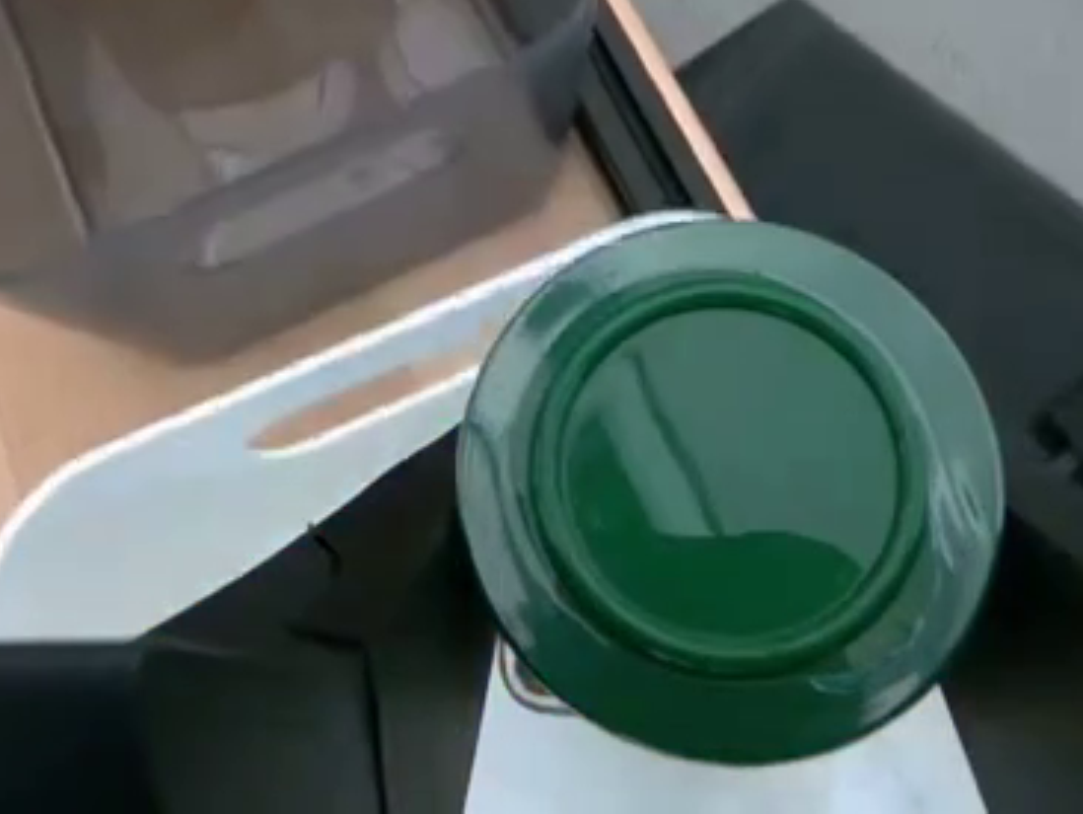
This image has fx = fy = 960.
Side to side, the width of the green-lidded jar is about 4.3 cm.
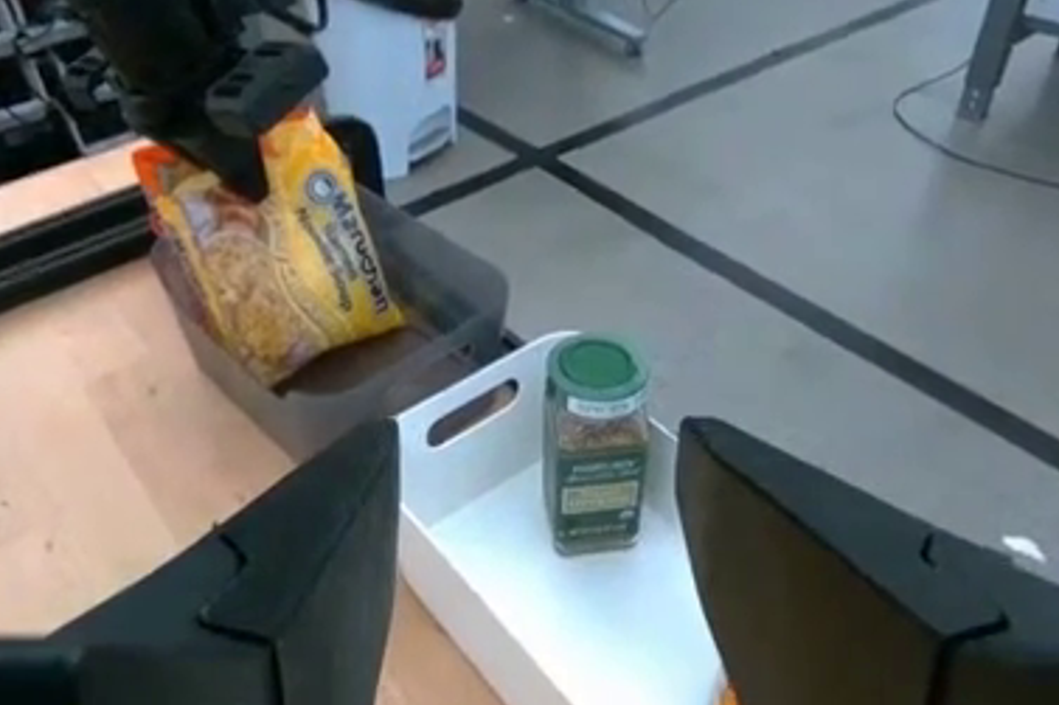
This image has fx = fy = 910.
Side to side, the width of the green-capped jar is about 4.6 cm.
